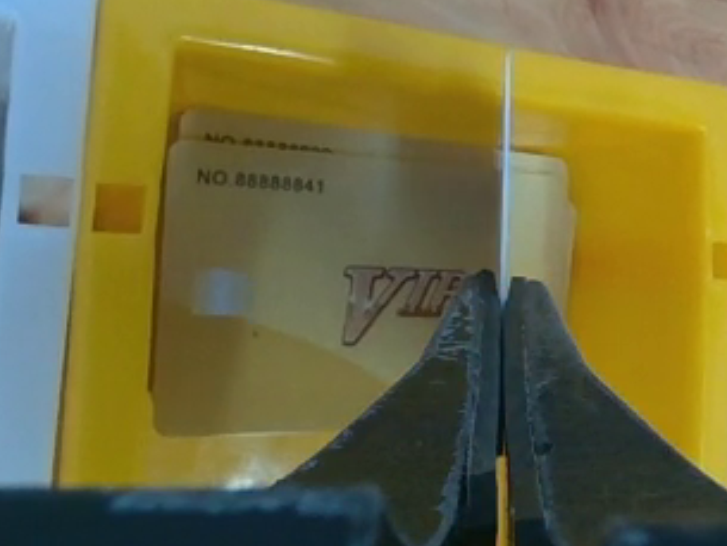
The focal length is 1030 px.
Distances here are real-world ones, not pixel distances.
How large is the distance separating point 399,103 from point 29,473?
0.09m

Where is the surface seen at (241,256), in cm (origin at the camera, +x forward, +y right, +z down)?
(19.9, -2.2, -0.4)

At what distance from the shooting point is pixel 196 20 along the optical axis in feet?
0.52

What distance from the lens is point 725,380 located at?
19.3 cm

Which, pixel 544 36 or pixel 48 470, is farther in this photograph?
pixel 544 36

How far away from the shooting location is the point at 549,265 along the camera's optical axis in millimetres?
222

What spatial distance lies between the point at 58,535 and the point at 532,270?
191 millimetres

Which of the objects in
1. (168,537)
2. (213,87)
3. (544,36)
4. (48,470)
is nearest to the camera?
(168,537)

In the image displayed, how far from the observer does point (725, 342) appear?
0.19 metres

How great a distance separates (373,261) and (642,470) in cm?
12.9

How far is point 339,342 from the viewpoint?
0.21 meters

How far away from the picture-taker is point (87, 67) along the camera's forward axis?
0.15m

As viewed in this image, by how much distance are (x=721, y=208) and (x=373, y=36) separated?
7.6 centimetres

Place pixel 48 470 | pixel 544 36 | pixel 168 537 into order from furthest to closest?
1. pixel 544 36
2. pixel 48 470
3. pixel 168 537

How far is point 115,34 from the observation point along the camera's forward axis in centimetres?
15.3

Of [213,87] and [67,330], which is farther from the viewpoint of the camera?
[213,87]

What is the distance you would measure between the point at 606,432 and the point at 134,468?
0.281ft

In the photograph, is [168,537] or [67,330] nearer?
[168,537]

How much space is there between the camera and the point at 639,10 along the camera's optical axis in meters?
0.28

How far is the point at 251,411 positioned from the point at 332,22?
76mm

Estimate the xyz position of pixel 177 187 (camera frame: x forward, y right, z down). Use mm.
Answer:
(196, -33, -16)

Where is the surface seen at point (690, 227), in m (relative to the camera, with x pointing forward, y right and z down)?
(0.193, 0.063, -0.009)

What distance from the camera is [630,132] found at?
0.19 meters
